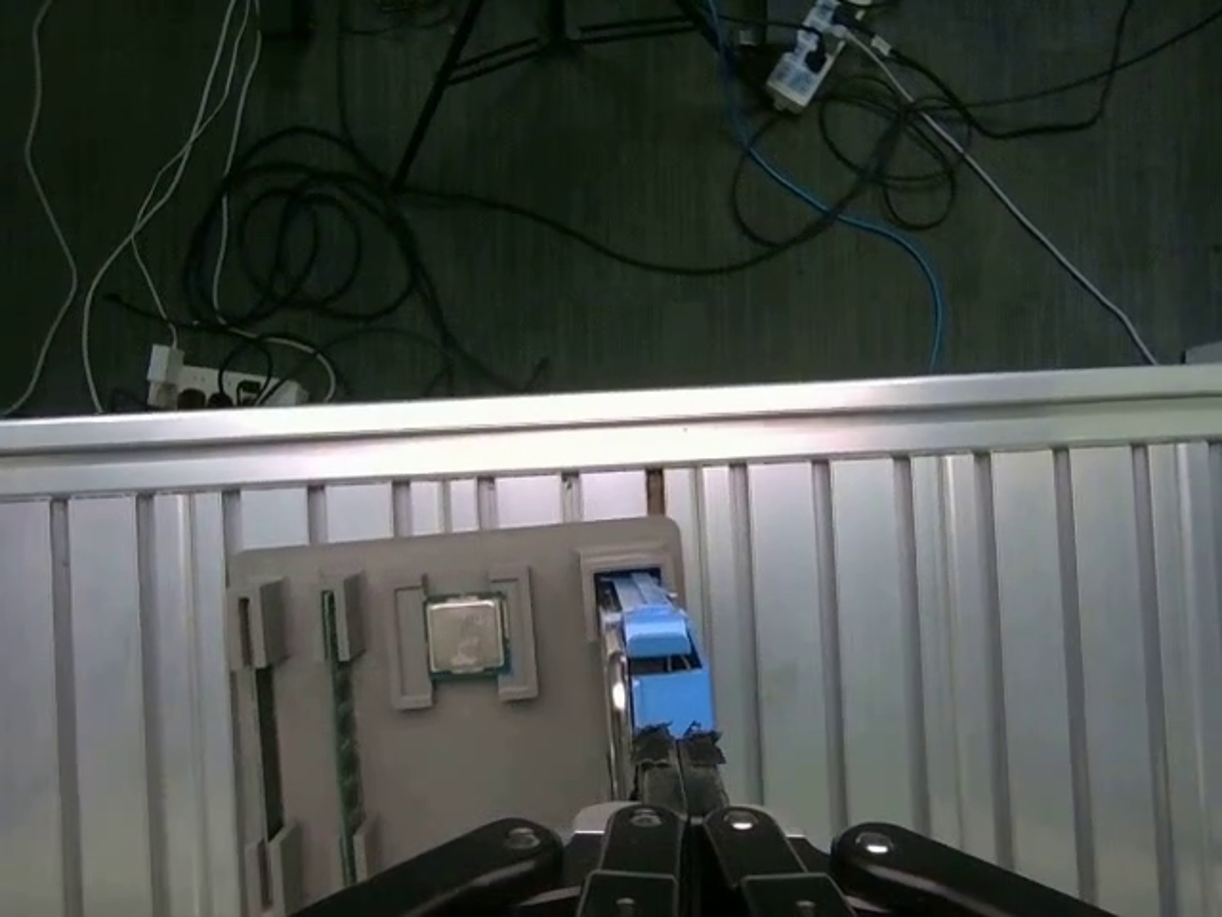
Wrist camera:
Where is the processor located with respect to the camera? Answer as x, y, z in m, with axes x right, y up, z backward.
-0.065, -0.073, -0.331
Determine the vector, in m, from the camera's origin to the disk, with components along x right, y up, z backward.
0.011, -0.046, -0.194
